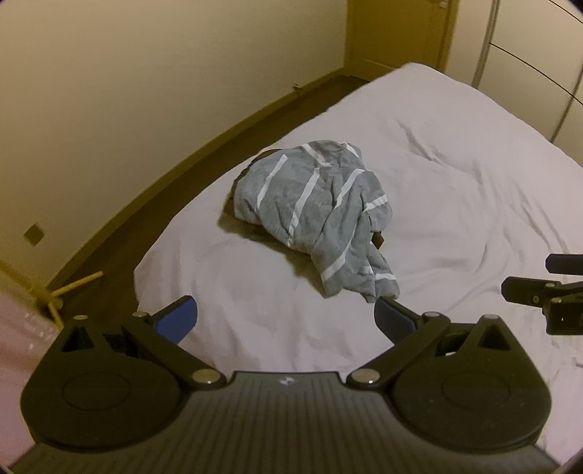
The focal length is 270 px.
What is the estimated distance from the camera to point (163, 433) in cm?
4.0

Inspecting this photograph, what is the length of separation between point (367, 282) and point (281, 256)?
150 millimetres

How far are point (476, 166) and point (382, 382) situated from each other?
0.755m

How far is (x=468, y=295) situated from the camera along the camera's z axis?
0.445 meters

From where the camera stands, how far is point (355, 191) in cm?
46.9

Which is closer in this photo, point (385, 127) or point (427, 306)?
point (427, 306)

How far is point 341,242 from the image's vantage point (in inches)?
16.22

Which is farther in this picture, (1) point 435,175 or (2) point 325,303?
(1) point 435,175

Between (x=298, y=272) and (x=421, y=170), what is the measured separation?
0.398 meters

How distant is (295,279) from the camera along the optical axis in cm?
44.0

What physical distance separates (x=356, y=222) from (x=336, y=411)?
0.413 meters

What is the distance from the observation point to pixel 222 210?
50.0 cm

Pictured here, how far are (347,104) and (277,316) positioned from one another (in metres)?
0.616

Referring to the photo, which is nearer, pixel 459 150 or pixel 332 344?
pixel 332 344

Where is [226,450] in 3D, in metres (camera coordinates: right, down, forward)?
(-0.012, 0.040, 0.039)

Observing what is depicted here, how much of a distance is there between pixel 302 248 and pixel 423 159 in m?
0.416

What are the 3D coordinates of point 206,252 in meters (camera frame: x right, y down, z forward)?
(-0.147, 0.024, 0.462)

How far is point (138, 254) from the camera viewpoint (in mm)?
1216

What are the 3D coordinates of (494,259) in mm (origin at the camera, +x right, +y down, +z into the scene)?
(454, 46, 480)

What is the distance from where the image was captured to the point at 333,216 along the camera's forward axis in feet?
1.404

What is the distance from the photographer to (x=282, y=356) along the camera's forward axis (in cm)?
38.1
